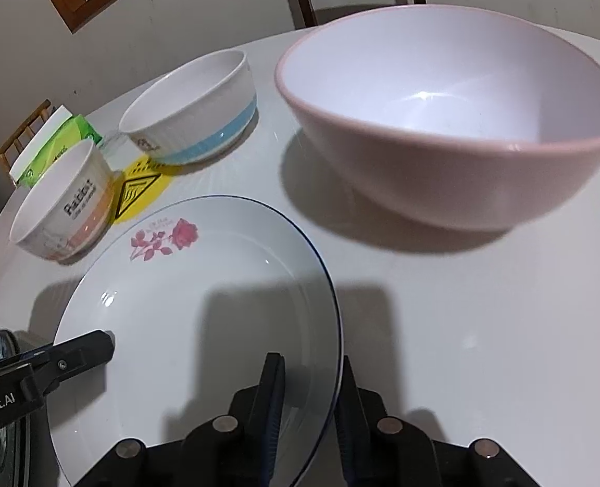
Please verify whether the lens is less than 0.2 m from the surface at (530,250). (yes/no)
Yes

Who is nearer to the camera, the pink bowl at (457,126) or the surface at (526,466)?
That's the surface at (526,466).

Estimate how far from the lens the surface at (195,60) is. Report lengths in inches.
Approximately 9.8 in.

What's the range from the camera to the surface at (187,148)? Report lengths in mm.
The camera is 211 mm from the surface at (187,148).

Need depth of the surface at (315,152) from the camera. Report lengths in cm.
21.1 cm.

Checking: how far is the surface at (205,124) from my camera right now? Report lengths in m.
Estimated at 0.199 m.

